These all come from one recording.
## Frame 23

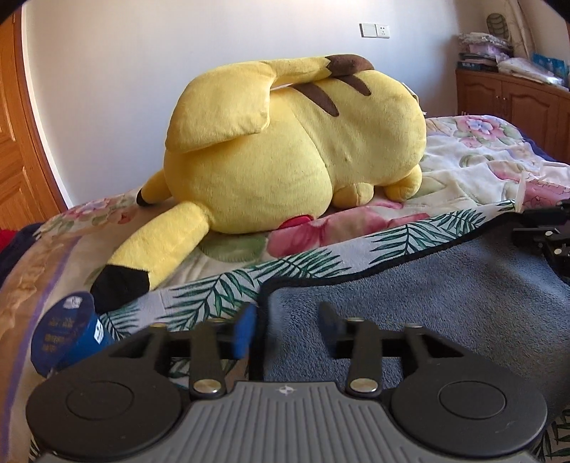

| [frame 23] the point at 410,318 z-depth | 162 millimetres |
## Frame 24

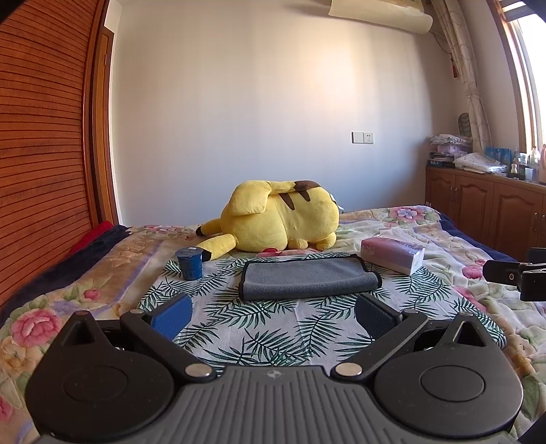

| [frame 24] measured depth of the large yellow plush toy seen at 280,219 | 773 millimetres |
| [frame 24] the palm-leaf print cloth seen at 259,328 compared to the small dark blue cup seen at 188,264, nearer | the palm-leaf print cloth |
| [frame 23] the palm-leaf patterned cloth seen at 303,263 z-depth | 239 millimetres |
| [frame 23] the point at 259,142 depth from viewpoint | 269 millimetres |
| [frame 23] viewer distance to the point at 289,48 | 1005 millimetres |
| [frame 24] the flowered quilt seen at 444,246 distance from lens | 731 millimetres |
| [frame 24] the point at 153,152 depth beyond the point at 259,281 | 1095 millimetres |
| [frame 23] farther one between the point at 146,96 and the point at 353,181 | the point at 146,96 |
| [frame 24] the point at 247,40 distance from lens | 1423 millimetres |
